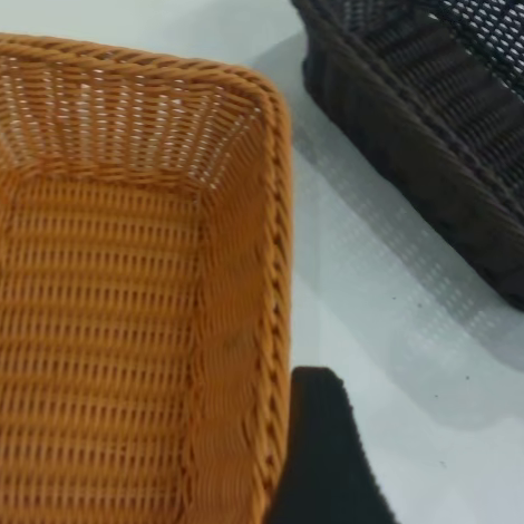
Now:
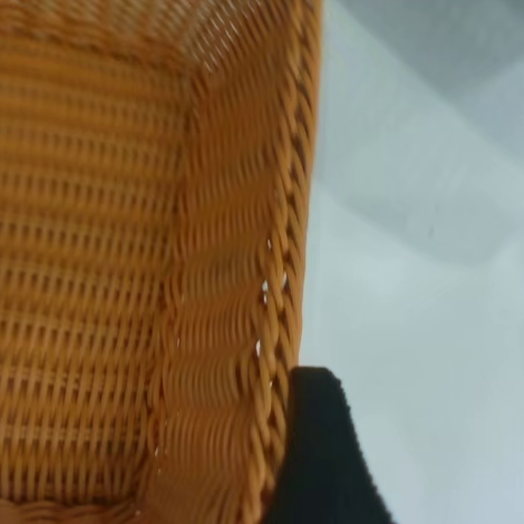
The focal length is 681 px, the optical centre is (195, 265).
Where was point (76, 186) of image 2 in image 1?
[115, 292]
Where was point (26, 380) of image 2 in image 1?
[83, 450]
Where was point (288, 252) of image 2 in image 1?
[276, 326]
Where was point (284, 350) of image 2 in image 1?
[276, 403]
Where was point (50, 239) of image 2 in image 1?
[97, 335]
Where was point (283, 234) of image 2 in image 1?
[271, 312]
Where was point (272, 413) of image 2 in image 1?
[269, 454]
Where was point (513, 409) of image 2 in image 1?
[510, 453]
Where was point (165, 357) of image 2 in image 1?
[193, 423]
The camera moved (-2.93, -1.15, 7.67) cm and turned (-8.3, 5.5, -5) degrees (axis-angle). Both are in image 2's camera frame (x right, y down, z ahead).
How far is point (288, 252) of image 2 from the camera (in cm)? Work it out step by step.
Match in image 1: (276, 326)
Lens distortion: small
Without the rotation = (276, 326) rotated by (8.3, -5.5, 5) degrees = (209, 231)
Parallax in x = 209 - 288 = -79 px
Pixels from centre = 209 - 195 = 14 px
Depth = (focal length * move right - pixels from centre * move ahead) / parallax = (681 * (-2.93) - 14 * 7.67) / (-79) = (-1995.33 - 107.38) / (-79) = -2102.71 / (-79) = 26.6 cm
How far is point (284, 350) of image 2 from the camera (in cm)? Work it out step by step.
Match in image 1: (276, 403)
Lens distortion: small
Without the rotation = (276, 403) rotated by (8.3, -5.5, 5) degrees = (202, 306)
Parallax in x = 202 - 284 = -82 px
Pixels from centre = 202 - 195 = 7 px
Depth = (focal length * move right - pixels from centre * move ahead) / parallax = (681 * (-2.93) - 7 * 7.67) / (-82) = (-1995.33 - 53.69) / (-82) = -2049.02 / (-82) = 25.0 cm
